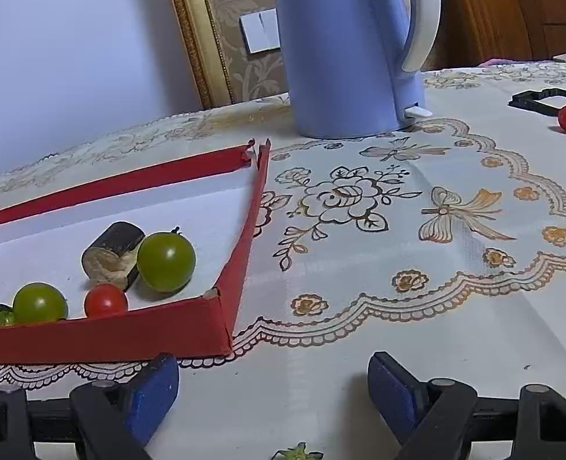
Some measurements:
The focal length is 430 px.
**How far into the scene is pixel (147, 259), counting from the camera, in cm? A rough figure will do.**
23

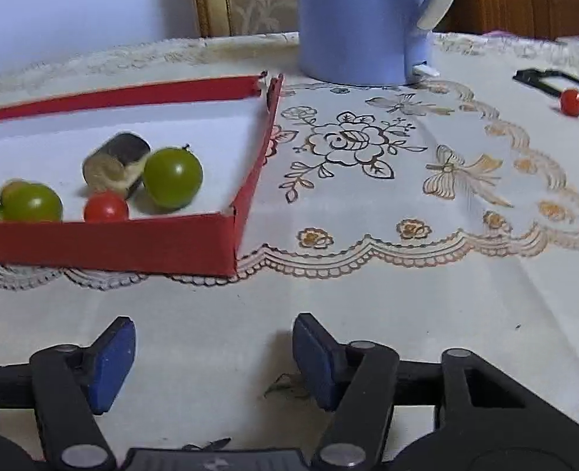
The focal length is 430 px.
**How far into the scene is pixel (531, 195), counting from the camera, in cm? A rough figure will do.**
24

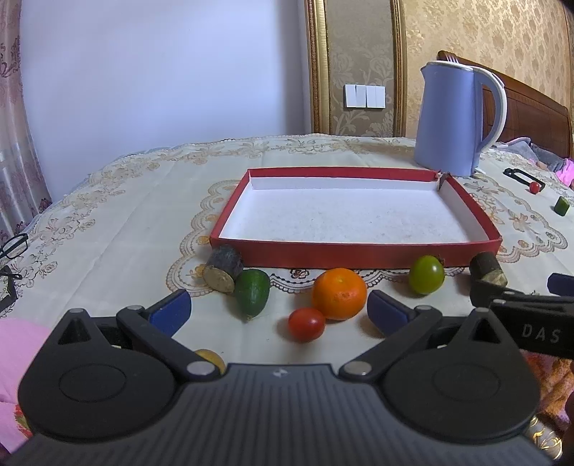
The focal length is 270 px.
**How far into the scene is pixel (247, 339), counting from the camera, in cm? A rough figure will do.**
19

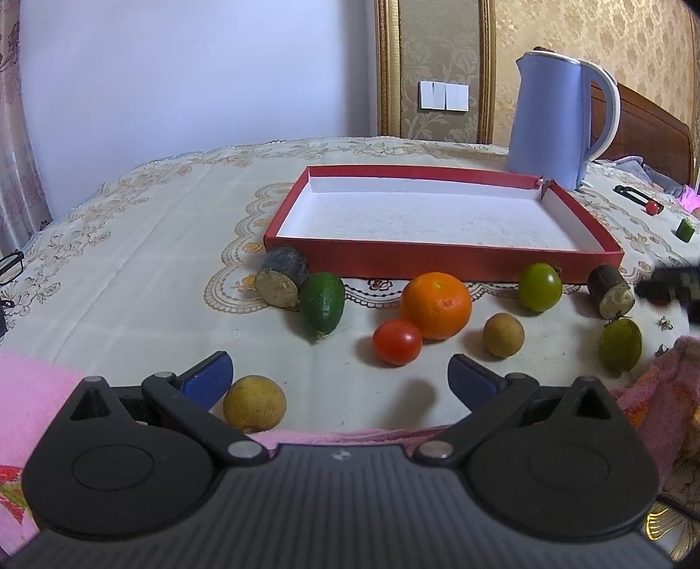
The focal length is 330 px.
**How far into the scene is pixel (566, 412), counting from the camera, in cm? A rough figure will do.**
6

